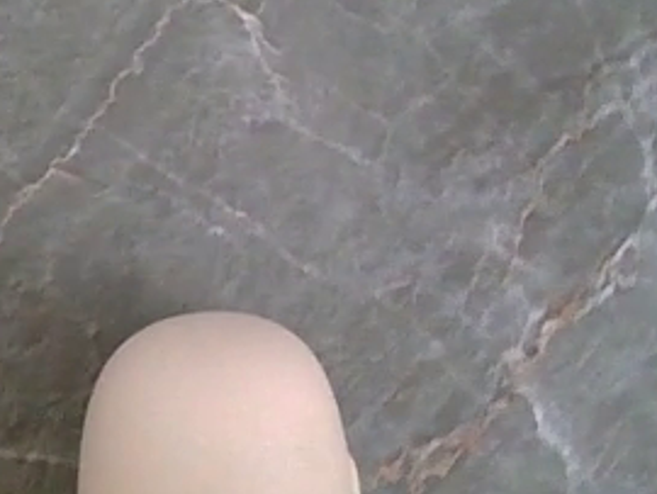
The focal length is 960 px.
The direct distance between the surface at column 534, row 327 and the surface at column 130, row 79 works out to 6.4 centimeters.
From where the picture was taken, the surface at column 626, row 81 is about 13.6 centimeters away.
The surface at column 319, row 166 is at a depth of 11.3 centimeters.
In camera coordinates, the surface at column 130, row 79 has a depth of 10.1 centimeters.
